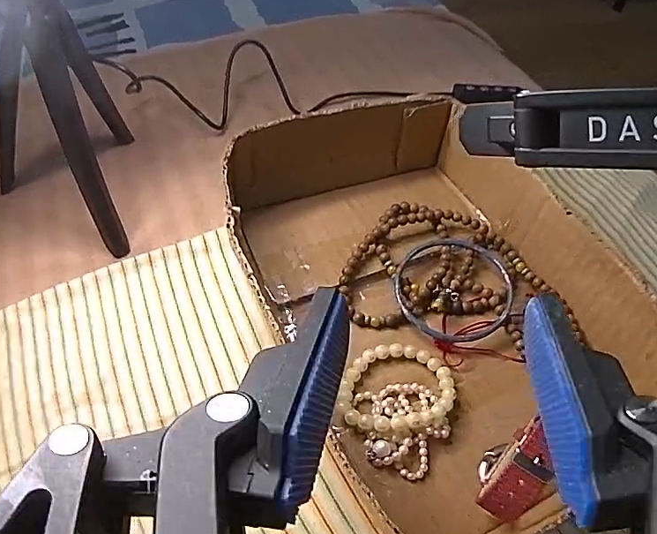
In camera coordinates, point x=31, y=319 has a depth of 29.4 centimeters.
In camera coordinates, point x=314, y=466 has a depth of 8.8 centimeters.
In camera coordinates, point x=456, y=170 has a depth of 36.9 centimeters.
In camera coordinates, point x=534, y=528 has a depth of 18.2 centimeters.
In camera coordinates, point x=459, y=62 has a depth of 51.1 centimeters.
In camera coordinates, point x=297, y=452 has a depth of 8.3 centimeters.
